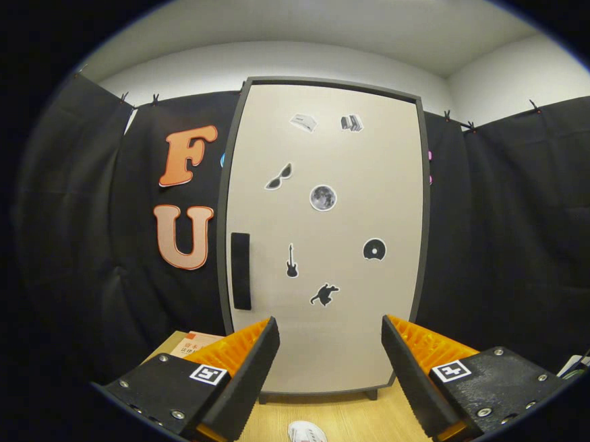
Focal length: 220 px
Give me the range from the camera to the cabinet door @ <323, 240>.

36.3 cm.

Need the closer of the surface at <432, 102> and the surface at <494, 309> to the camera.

The surface at <494, 309>.

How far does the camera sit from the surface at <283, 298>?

36.1 cm.

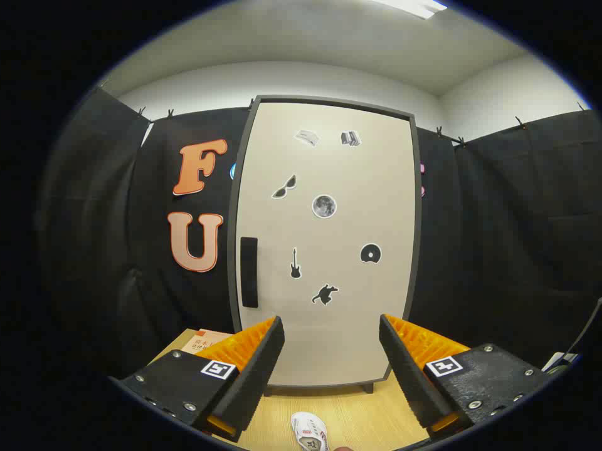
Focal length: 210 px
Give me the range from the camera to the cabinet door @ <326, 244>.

37.3 cm.

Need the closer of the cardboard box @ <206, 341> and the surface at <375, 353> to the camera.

The surface at <375, 353>.

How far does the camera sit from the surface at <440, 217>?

92.4 cm.

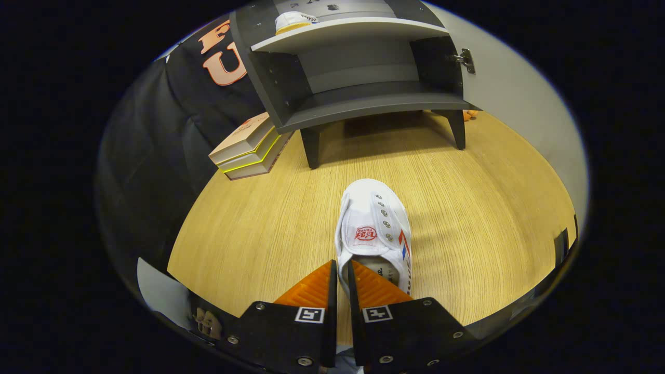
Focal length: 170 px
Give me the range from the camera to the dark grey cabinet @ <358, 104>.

23.4 cm.

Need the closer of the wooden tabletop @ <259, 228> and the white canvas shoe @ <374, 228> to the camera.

The white canvas shoe.

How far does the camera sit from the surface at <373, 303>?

7.7 cm.

